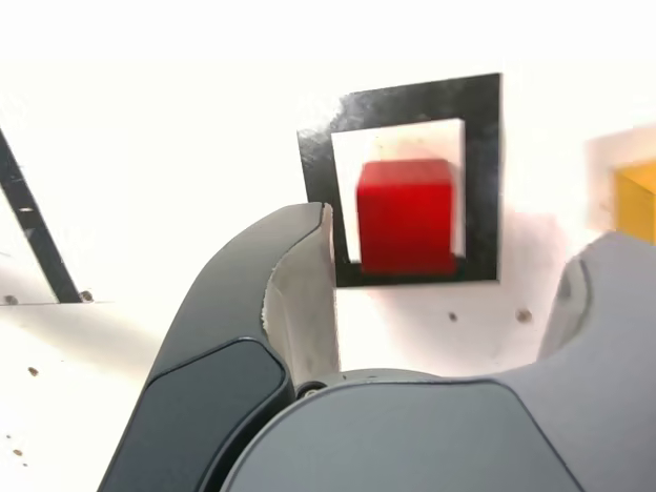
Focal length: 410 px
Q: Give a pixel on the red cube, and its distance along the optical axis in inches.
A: (406, 213), 7 in
